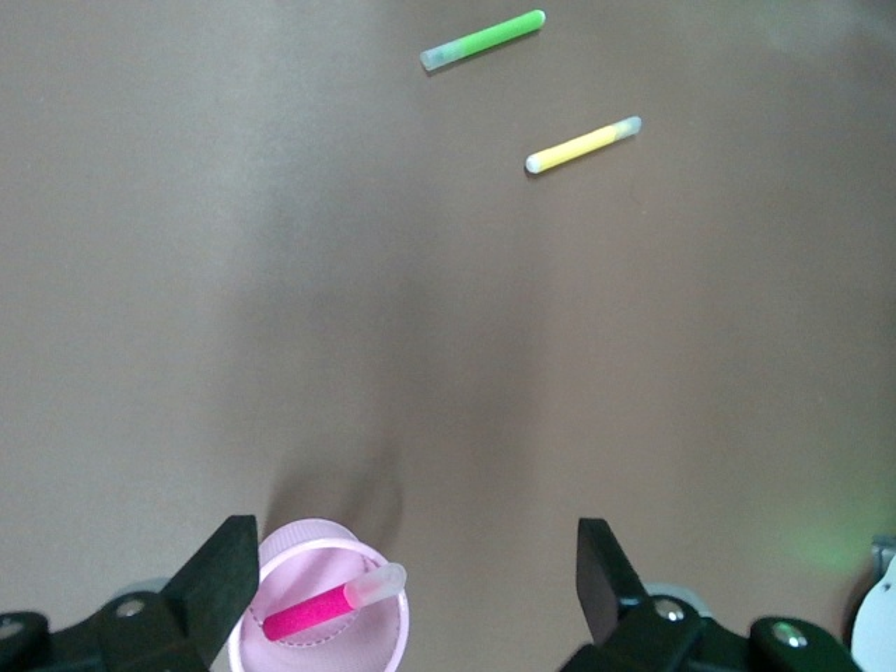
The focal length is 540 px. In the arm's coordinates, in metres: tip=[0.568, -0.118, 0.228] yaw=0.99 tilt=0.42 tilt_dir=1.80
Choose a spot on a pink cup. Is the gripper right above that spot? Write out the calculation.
Pink cup: pixel (340, 643)
Spot straight below the gripper: (342, 498)
Error right in the image ≈ -0.002 m
Error up in the image ≈ -0.088 m
Image right, in the arm's axes = (cos(yaw), sin(yaw)) = (cos(0.99), sin(0.99)) = (0.549, 0.836)
Image up, in the arm's axes = (-sin(yaw), cos(yaw)) = (-0.836, 0.549)
Move = error right × image right + error up × image up = -0.002 × (0.549, 0.836) + (-0.088) × (-0.836, 0.549) = (0.072, -0.050) m
Target = tip + move = (0.568, -0.118) + (0.072, -0.050) = (0.640, -0.168) m
Distance to move = √(0.072² + (-0.050)²) = 0.088 m
Lined up (within 0.02 m)? 0.088 ≥ 0.02, so no
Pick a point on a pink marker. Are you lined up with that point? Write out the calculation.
Pink marker: pixel (381, 584)
Spot straight below the gripper: (342, 498)
Error right in the image ≈ 0.010 m
Error up in the image ≈ -0.038 m
Image right, in the arm's axes = (cos(yaw), sin(yaw)) = (cos(0.99), sin(0.99)) = (0.549, 0.836)
Image up, in the arm's axes = (-sin(yaw), cos(yaw)) = (-0.836, 0.549)
Move = error right × image right + error up × image up = 0.010 × (0.549, 0.836) + (-0.038) × (-0.836, 0.549) = (0.037, -0.013) m
Target = tip + move = (0.568, -0.118) + (0.037, -0.013) = (0.605, -0.131) m
Distance to move = √(0.037² + (-0.013)²) = 0.039 m
Lined up (within 0.02 m)? 0.039 ≥ 0.02, so no
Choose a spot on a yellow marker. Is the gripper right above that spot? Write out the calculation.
Yellow marker: pixel (605, 136)
Spot straight below the gripper: (342, 498)
Error right in the image ≈ 0.229 m
Error up in the image ≈ 0.311 m
Image right, in the arm's axes = (cos(yaw), sin(yaw)) = (cos(0.99), sin(0.99)) = (0.549, 0.836)
Image up, in the arm's axes = (-sin(yaw), cos(yaw)) = (-0.836, 0.549)
Move = error right × image right + error up × image up = 0.229 × (0.549, 0.836) + 0.311 × (-0.836, 0.549) = (-0.134, 0.362) m
Target = tip + move = (0.568, -0.118) + (-0.134, 0.362) = (0.434, 0.244) m
Distance to move = √((-0.134)² + 0.362²) = 0.386 m
Lined up (within 0.02 m)? 0.386 ≥ 0.02, so no
